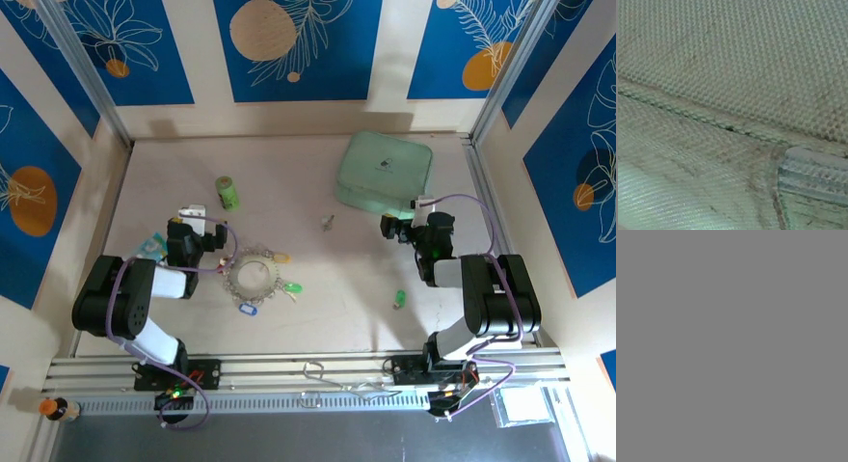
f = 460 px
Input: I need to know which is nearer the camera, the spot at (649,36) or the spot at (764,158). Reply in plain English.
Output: Closer: the spot at (764,158)
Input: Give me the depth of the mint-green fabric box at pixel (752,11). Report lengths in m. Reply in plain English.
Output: The depth is 0.134 m.
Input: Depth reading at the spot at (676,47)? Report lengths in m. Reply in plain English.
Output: Depth: 0.129 m.
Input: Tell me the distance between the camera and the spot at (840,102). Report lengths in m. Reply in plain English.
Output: Approximately 0.104 m.
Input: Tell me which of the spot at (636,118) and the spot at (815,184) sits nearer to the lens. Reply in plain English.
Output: the spot at (815,184)
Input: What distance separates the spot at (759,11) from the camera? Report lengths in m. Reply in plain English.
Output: Looks like 0.133 m.
